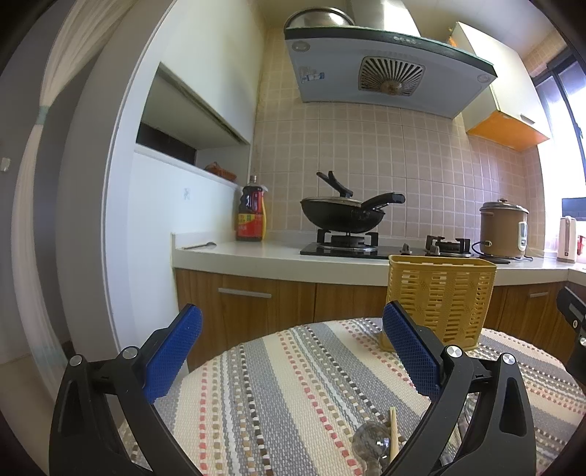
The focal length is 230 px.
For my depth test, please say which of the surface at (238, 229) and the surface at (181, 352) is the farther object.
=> I think the surface at (238, 229).
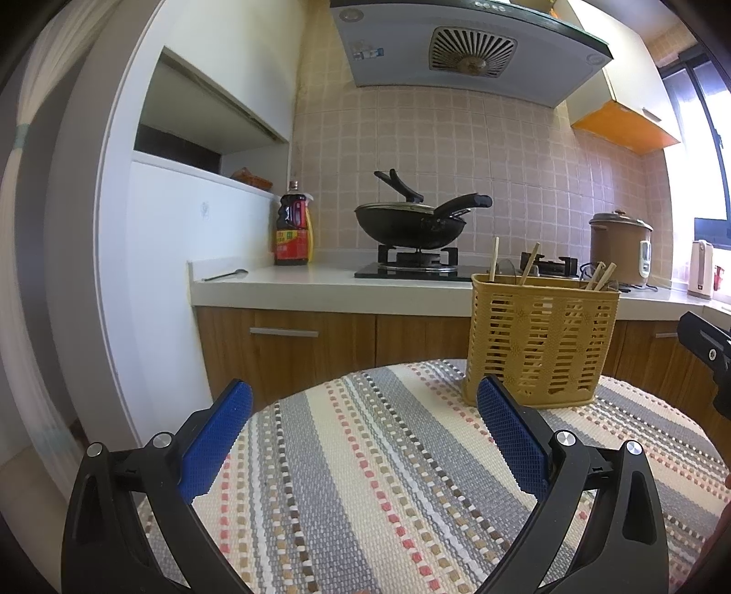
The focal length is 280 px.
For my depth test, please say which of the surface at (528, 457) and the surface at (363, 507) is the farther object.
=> I think the surface at (363, 507).
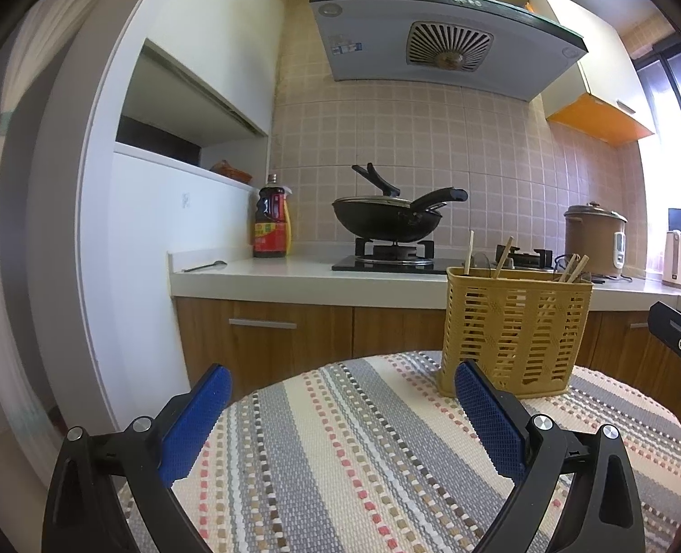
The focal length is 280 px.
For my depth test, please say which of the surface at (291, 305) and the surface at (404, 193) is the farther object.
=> I think the surface at (404, 193).
